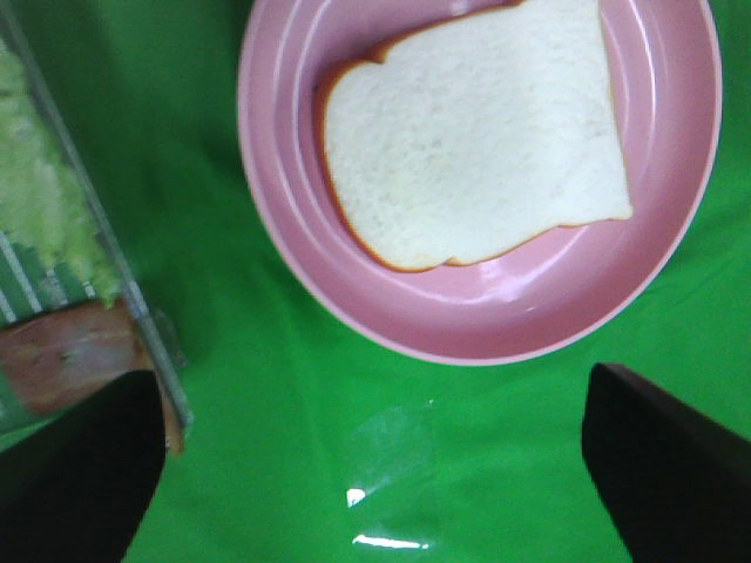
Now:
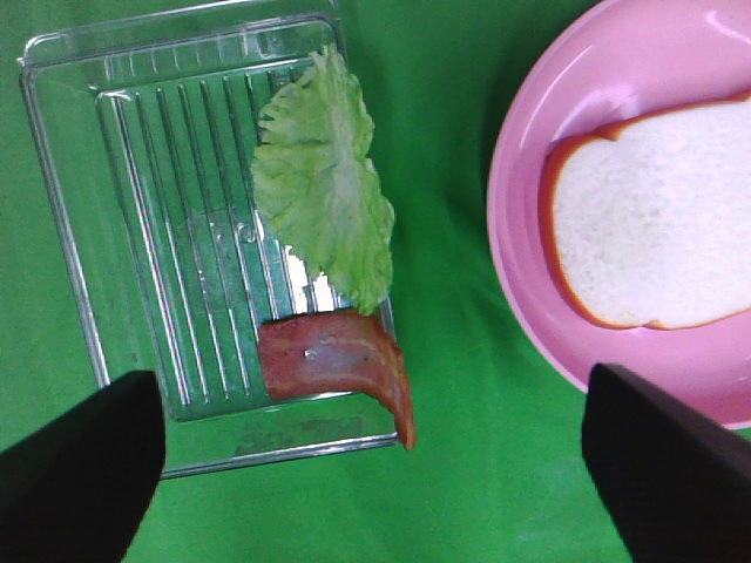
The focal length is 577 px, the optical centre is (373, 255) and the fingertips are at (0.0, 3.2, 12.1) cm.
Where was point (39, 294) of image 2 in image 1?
out of view
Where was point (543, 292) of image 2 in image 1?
[333, 245]
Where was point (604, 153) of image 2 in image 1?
[373, 79]
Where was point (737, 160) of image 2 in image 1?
[516, 74]
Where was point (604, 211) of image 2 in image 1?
[383, 147]
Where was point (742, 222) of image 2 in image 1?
[526, 142]
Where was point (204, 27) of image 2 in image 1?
out of view
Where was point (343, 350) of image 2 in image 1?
[109, 345]
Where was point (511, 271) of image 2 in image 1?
[291, 226]
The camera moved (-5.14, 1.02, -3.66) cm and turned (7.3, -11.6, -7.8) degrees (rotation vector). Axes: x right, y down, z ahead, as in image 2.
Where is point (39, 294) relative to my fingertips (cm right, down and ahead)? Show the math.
Same point in image 1: out of view, so can't triangulate
Estimated depth ~ 30.1 cm
Right of the camera ~ -17.2 cm
Down from the camera ~ 2.0 cm
Offset = (right, down, depth) - fingertips = (-17.2, 2.0, 30.1) - (0.0, 3.2, 12.1) = (-17.2, -1.2, 18.0) cm
Would closing now pinch that exact spot? no
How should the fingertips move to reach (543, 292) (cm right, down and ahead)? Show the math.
Same point in image 1: (333, 245)
Lens distortion: small
Corrected for the turn = (333, 245) rotated by (-7.3, 11.6, 7.8) degrees = (447, 322)
Parallax in x = 447 - 543 = -96 px
Pixels from centre = 447 - 373 = 74 px
Depth = (focal length * move right - pixels from centre * move ahead) / parallax = (577 * (-5.14) - 74 * (-3.66)) / (-96) = (-2965.78 - (-270.84)) / (-96) = -2694.94 / (-96) = 28.1 cm
Right of the camera = (x - centre x) * depth / focal length = (543 - 373) * 28.1 / 577 = 8.3 cm
Down from the camera = (y - centre y) * depth / focal length = (292 - 255) * 28.1 / 577 = 1.8 cm
Offset = (right, down, depth) - fingertips = (8.3, 1.8, 28.1) - (0.0, 3.2, 12.1) = (8.3, -1.4, 16.0) cm
Would closing now pinch that exact spot? no
